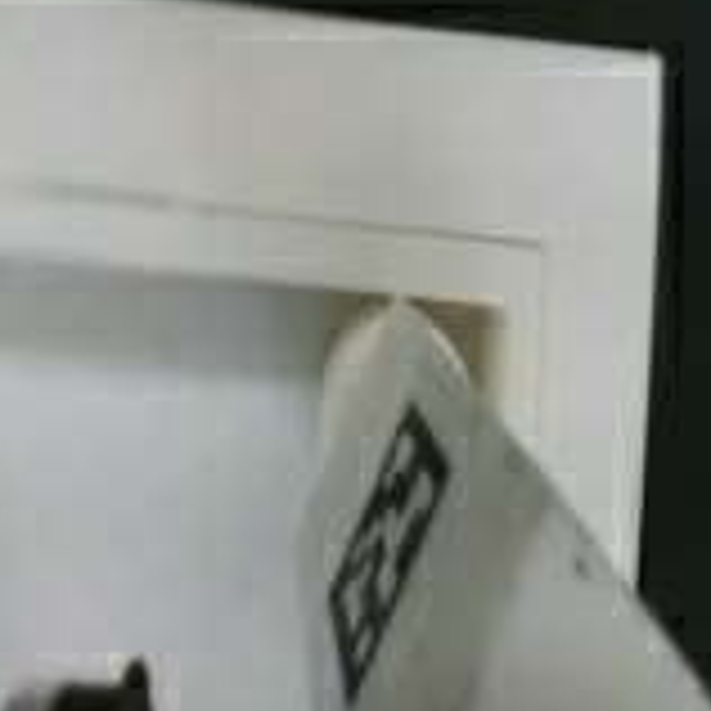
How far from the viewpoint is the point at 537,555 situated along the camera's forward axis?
0.061 meters

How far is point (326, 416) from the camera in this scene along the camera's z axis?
137mm

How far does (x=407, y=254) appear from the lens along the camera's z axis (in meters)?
0.131

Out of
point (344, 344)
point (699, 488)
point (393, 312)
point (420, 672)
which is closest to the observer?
point (420, 672)

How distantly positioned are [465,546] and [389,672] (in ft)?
0.040

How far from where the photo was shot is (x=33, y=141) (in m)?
0.128

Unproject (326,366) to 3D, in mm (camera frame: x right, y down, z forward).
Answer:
(-6, 1, 152)

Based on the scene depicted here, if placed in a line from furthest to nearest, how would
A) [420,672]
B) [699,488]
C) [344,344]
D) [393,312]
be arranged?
[699,488] > [344,344] > [393,312] > [420,672]

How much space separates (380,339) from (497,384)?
2.6cm

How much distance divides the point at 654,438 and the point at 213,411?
3.99 inches

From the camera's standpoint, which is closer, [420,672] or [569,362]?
[420,672]

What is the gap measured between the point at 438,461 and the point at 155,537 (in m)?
0.095

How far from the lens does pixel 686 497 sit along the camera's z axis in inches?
6.45

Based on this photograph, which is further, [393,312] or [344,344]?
[344,344]

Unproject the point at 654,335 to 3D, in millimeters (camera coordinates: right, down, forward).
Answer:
(69, -3, 161)

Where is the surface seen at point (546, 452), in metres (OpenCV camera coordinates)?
(0.036, 0.010, 0.133)

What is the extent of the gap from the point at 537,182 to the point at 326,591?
6.0 centimetres

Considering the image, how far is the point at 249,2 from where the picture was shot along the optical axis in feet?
0.506

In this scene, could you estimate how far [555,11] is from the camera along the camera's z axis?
155mm

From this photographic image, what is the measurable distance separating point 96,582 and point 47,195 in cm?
5.6

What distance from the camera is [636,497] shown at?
0.439 feet

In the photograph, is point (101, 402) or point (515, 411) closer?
point (515, 411)

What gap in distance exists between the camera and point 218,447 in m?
0.160
